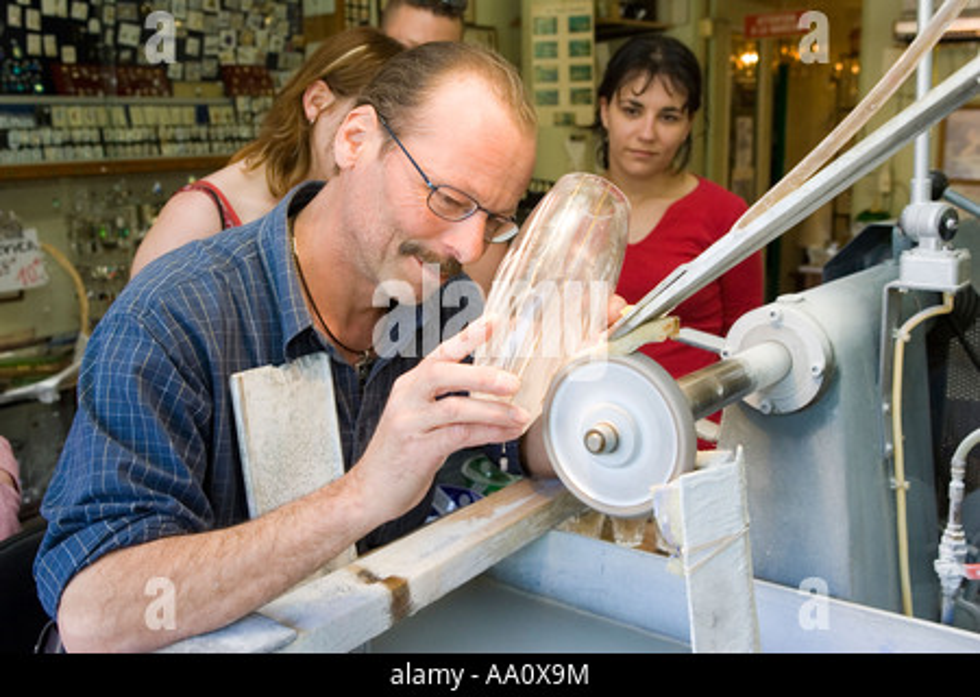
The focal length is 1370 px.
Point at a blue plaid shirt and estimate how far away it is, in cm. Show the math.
Pixel: (188, 399)
Endpoints: (35, 560), (467, 282)
Span in pixels = √((467 − 35)² + (560 − 282)²) = 514 px
Real span ≈ 45.2 cm
Depth = focal length × real span ÷ span in pixels = 1370 × 45.2 ÷ 514 = 120.5 cm
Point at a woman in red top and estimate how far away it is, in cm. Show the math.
Pixel: (669, 192)
Endpoints: (634, 40), (708, 362)
Span in pixels = √((708 − 634)² + (362 − 40)²) = 330 px
Real span ≈ 47.6 cm
Depth = focal length × real span ÷ span in pixels = 1370 × 47.6 ÷ 330 = 197.6 cm
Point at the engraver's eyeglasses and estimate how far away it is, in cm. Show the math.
Pixel: (458, 201)
Endpoints: (380, 118), (508, 240)
Span in pixels = √((508 − 380)² + (240 − 118)²) = 177 px
Real span ≈ 16.7 cm
Depth = focal length × real span ÷ span in pixels = 1370 × 16.7 ÷ 177 = 129.3 cm
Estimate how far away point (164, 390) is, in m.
1.190
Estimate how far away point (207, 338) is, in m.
1.248
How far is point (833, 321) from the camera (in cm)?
109.0
